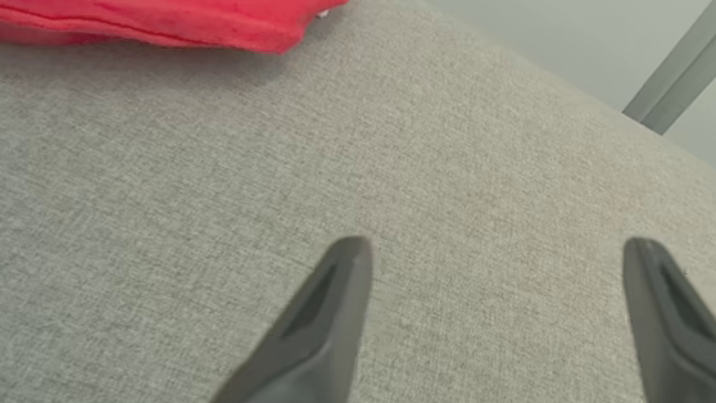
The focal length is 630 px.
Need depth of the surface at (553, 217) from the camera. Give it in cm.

28.5 cm

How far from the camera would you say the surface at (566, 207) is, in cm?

29.3 cm

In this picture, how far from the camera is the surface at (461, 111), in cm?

31.8 cm

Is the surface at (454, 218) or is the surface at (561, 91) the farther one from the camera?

the surface at (561, 91)

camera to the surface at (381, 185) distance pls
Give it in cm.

25.3 cm

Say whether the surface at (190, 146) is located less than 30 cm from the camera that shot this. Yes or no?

yes

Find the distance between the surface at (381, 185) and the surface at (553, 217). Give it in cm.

8.8 cm

